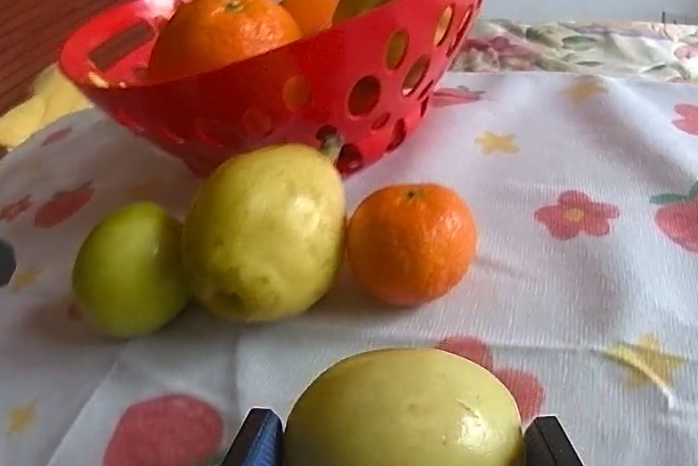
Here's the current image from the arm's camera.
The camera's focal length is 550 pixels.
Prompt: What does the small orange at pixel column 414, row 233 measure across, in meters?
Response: Approximately 0.044m.

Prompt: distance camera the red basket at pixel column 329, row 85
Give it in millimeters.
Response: Approximately 200mm.

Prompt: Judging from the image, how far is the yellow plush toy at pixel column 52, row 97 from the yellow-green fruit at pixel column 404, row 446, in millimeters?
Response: Approximately 788mm.

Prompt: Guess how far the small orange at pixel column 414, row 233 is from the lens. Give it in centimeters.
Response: Approximately 17.8cm.

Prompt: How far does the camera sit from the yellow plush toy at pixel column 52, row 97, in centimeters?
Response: Approximately 63.8cm.

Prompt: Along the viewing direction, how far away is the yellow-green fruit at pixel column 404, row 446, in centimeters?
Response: Approximately 10.4cm.

